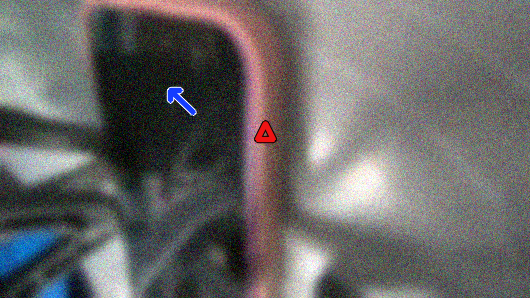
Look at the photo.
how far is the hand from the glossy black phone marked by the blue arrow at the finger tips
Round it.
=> approx. 6 cm
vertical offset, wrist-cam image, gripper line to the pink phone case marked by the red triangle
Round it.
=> 5 cm up
